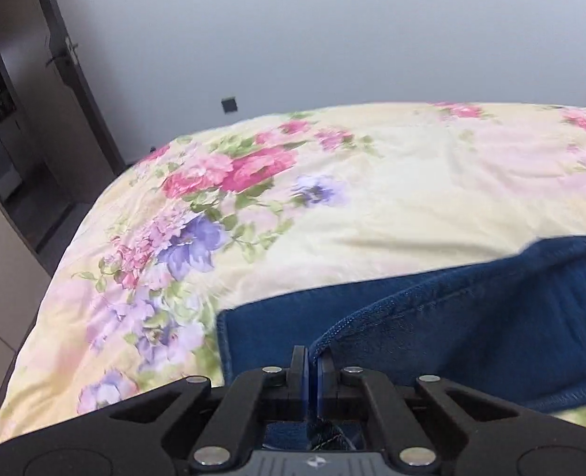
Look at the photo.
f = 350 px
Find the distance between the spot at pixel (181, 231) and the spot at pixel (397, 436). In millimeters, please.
That's roughly 472 mm.
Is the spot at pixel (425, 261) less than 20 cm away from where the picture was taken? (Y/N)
N
